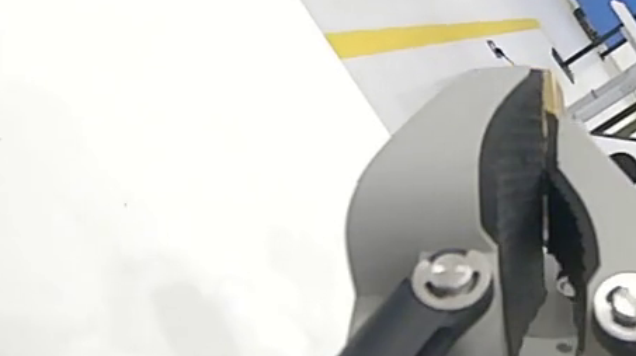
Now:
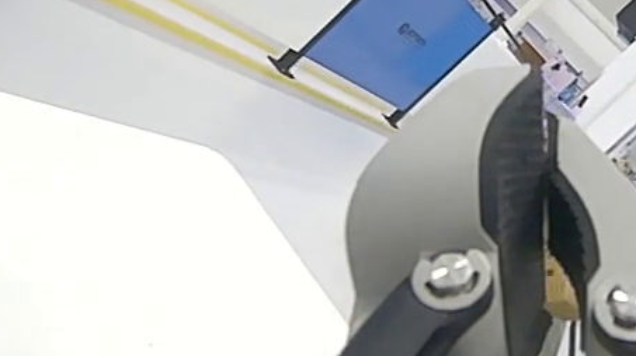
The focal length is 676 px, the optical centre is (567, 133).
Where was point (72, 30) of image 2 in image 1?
out of view
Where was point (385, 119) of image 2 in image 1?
out of view
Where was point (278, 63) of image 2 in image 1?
out of view
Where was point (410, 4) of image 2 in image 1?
out of view
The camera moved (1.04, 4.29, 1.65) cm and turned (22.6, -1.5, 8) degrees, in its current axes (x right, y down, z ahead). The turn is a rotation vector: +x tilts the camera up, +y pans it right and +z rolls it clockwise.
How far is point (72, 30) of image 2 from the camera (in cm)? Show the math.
In image 1: out of view, so can't triangulate
Depth by eye ≈ 202.6 cm
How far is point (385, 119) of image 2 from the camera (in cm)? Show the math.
In image 1: out of view, so can't triangulate
Depth by eye ≈ 464.2 cm
